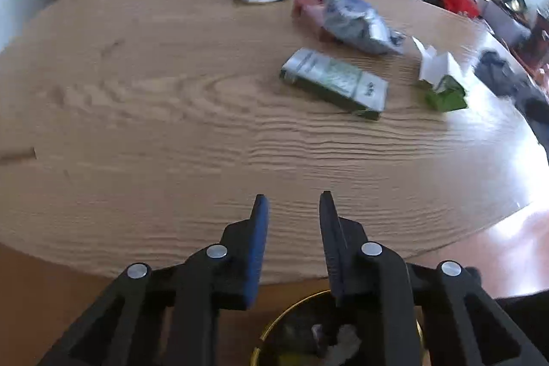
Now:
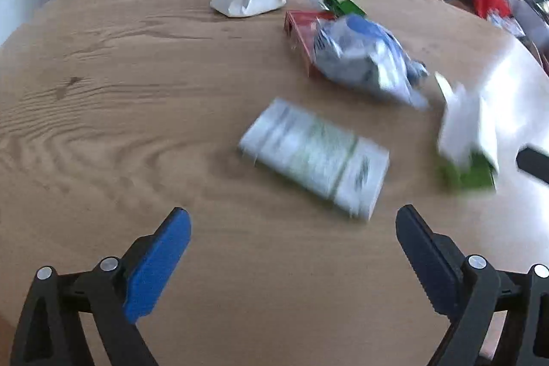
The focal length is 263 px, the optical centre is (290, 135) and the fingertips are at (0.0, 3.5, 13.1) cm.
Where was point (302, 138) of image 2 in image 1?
[325, 67]
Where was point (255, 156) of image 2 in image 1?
[295, 74]
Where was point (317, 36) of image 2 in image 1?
[325, 7]
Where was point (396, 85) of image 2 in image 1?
[384, 40]
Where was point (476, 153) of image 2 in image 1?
[449, 79]
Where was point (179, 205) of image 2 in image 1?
[239, 112]
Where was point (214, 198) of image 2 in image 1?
[266, 106]
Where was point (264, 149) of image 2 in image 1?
[300, 71]
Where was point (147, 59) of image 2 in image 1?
[184, 29]
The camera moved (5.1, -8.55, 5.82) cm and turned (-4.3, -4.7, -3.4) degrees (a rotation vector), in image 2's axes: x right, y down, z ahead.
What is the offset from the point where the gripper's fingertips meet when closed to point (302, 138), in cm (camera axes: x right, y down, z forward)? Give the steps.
Same point in image 1: (325, 67)
Lens distortion: small
Corrected for the turn = (325, 67) rotated by (4.3, 4.7, 3.4) degrees = (353, 47)
Disparity in y = 47 - 138 = -91 px
Pixels from centre = 47 - 135 = -88 px
Depth = (focal length * move down - pixels from centre * move ahead) / disparity = (263 * (-8.55) - (-88) * 5.82) / (-91) = (-2248.65 - (-512.16)) / (-91) = -1736.49 / (-91) = 19.1 cm
Right of the camera = (x - centre x) * depth / focal length = (302 - 290) * 19.1 / 263 = 0.9 cm
Down from the camera = (y - centre y) * depth / focal length = (138 - 135) * 19.1 / 263 = 0.2 cm
Offset = (right, down, depth) - fingertips = (0.9, 0.2, 19.1) - (0.0, 3.5, 13.1) = (0.9, -3.3, 6.0) cm
Would the fingertips close on that exact spot? no
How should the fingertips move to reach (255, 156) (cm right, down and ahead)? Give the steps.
Same point in image 1: (295, 74)
Lens distortion: small
Corrected for the turn = (295, 74) rotated by (4.3, 4.7, 3.4) degrees = (321, 53)
Disparity in y = 53 - 156 = -103 px
Pixels from centre = 53 - 135 = -82 px
Depth = (focal length * move down - pixels from centre * move ahead) / disparity = (263 * (-8.55) - (-82) * 5.82) / (-103) = (-2248.65 - (-477.24)) / (-103) = -1771.41 / (-103) = 17.2 cm
Right of the camera = (x - centre x) * depth / focal length = (255 - 290) * 17.2 / 263 = -2.3 cm
Down from the camera = (y - centre y) * depth / focal length = (156 - 135) * 17.2 / 263 = 1.4 cm
Offset = (right, down, depth) - fingertips = (-2.3, 1.4, 17.2) - (0.0, 3.5, 13.1) = (-2.3, -2.1, 4.1) cm
Would the fingertips close on that exact spot? no
